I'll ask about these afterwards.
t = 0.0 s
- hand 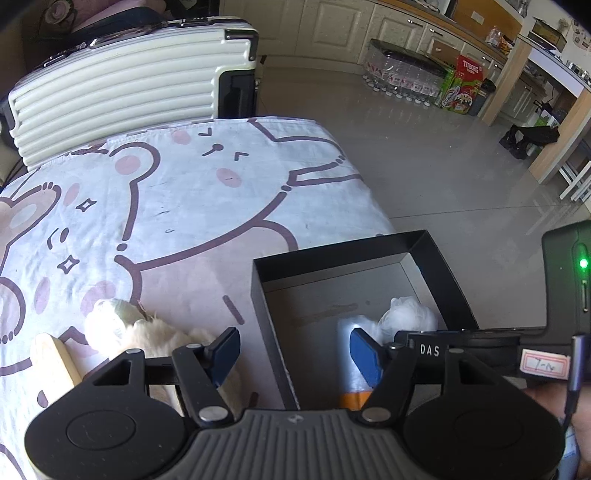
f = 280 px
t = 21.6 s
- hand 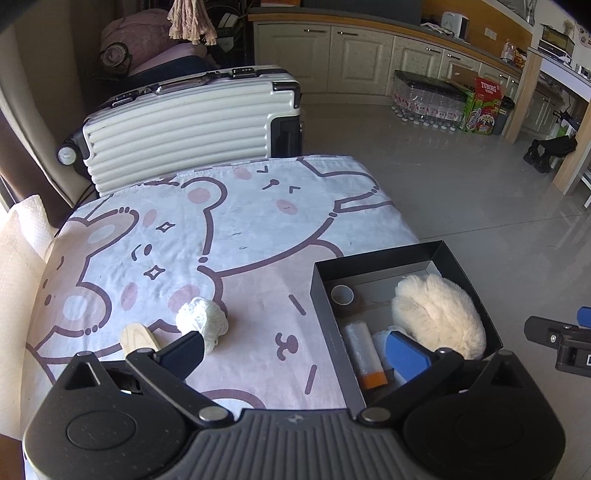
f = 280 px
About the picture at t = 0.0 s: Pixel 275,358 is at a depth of 21.3 cm.
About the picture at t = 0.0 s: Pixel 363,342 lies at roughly 12.1 cm from the camera.
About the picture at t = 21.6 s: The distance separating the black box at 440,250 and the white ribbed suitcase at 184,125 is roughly 51.4 cm.
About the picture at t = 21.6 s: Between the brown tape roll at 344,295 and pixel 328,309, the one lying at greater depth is the brown tape roll at 344,295.
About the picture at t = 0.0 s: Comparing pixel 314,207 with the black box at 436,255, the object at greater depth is pixel 314,207.
